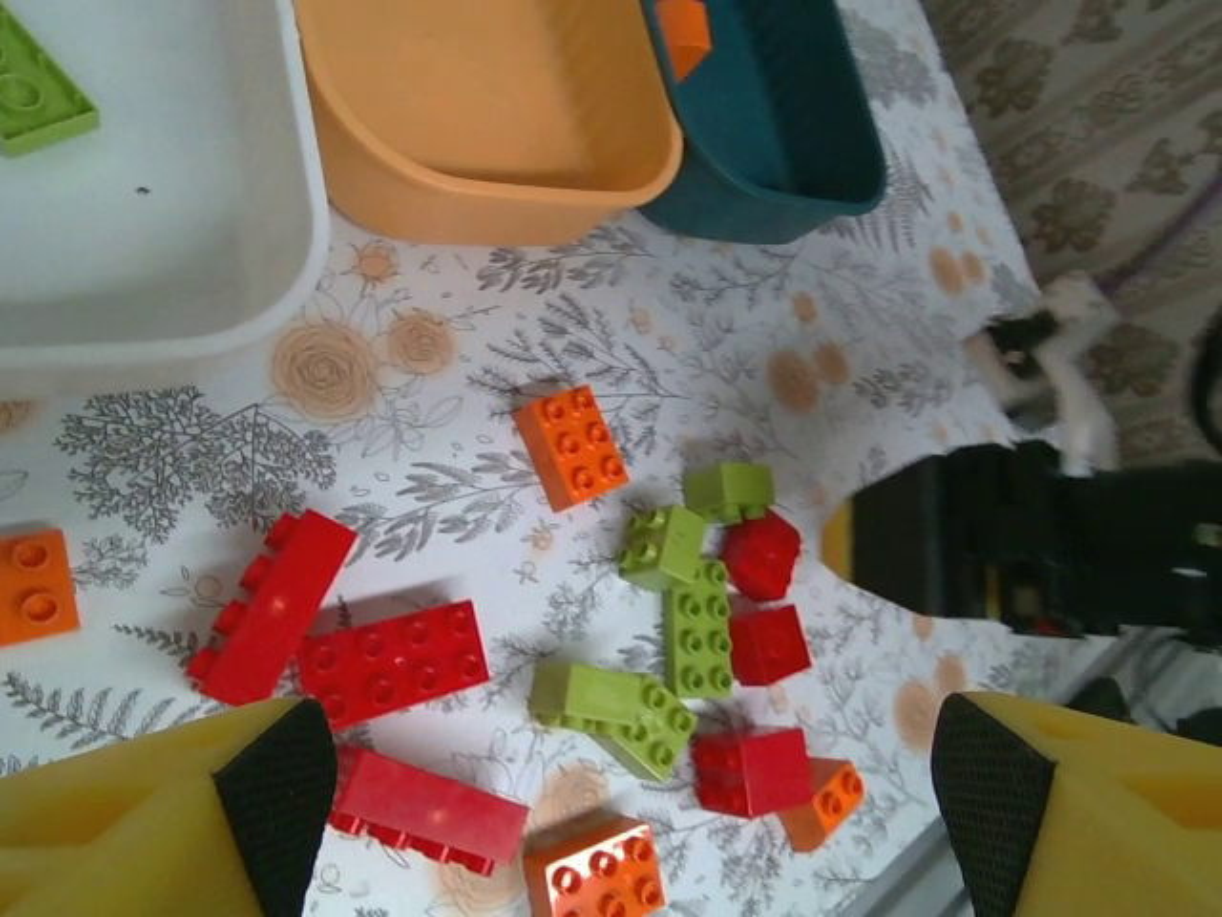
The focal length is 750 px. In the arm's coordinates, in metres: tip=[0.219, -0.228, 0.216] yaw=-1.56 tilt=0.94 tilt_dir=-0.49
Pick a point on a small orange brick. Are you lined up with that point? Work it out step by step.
Small orange brick: at (35, 574)
Where the gripper would land if lowered straight down: (310, 729)
Offset right in the image ≈ -0.086 m
Offset up in the image ≈ 0.045 m
Image right, in the arm's axes = (cos(yaw), sin(yaw)) = (cos(-1.56), sin(-1.56)) = (0.011, -1.000)
Image up, in the arm's axes = (-sin(yaw), cos(yaw)) = (1.000, 0.011)
Move = offset right * image right + offset up * image up = -0.086 * (0.011, -1.000) + 0.045 * (1.000, 0.011) = (0.044, 0.086) m
Goal = tip + move = (0.219, -0.228) + (0.044, 0.086) = (0.263, -0.142) m
Length of the move = sqrt(0.044^2 + 0.086^2) = 0.097 m
Lined up (within 0.02 m)? 0.097 >= 0.02, so no
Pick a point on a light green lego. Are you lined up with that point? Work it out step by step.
Light green lego: at (659, 554)
Where the gripper would land if lowered straight down: (310, 729)
Offset right in the image ≈ 0.126 m
Offset up in the image ≈ 0.069 m
Image right, in the arm's axes = (cos(yaw), sin(yaw)) = (cos(-1.56), sin(-1.56)) = (0.011, -1.000)
Image up, in the arm's axes = (-sin(yaw), cos(yaw)) = (1.000, 0.011)
Move = offset right * image right + offset up * image up = 0.126 * (0.011, -1.000) + 0.069 * (1.000, 0.011) = (0.070, -0.125) m
Goal = tip + move = (0.219, -0.228) + (0.070, -0.125) = (0.289, -0.353) m
Length of the move = sqrt(0.070^2 + (-0.125)^2) = 0.143 m
Lined up (within 0.02 m)? 0.143 >= 0.02, so no
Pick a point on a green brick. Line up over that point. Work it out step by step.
Green brick: at (697, 606)
Where the gripper would land if lowered straight down: (310, 729)
Offset right in the image ≈ 0.161 m
Offset up in the image ≈ 0.051 m
Image right, in the arm's axes = (cos(yaw), sin(yaw)) = (cos(-1.56), sin(-1.56)) = (0.011, -1.000)
Image up, in the arm's axes = (-sin(yaw), cos(yaw)) = (1.000, 0.011)
Move = offset right * image right + offset up * image up = 0.161 * (0.011, -1.000) + 0.051 * (1.000, 0.011) = (0.053, -0.160) m
Goal = tip + move = (0.219, -0.228) + (0.053, -0.160) = (0.272, -0.388) m
Length of the move = sqrt(0.053^2 + (-0.160)^2) = 0.169 m
Lined up to begin with (within 0.02 m)? 0.169 >= 0.02, so no
